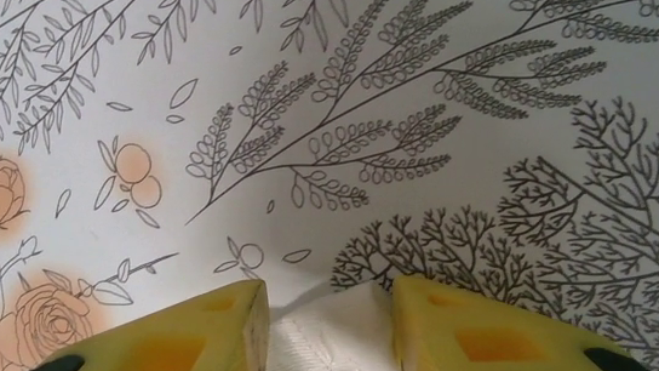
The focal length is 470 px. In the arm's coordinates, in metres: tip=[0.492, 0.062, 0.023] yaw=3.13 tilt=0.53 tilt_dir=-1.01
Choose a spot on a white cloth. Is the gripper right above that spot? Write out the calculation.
White cloth: at (330, 359)
Where the gripper would land: (337, 291)
Error right in the picture ≈ -0.001 m
Error up in the picture ≈ -0.014 m
Picture right, in the arm's axes = (cos(yaw), sin(yaw)) = (cos(3.13), sin(3.13)) = (-1.000, 0.012)
Picture up, in the arm's axes = (-sin(yaw), cos(yaw)) = (-0.012, -1.000)
Move = error right * picture right + error up * picture up = -0.001 * (-1.000, 0.012) + (-0.014) * (-0.012, -1.000) = (0.001, 0.014) m
Target = tip + move = (0.492, 0.062) + (0.001, 0.014) = (0.493, 0.076) m
Distance to move = sqrt(0.001^2 + 0.014^2) = 0.014 m
Lined up (within 0.02 m)? 0.014 < 0.02, so yes
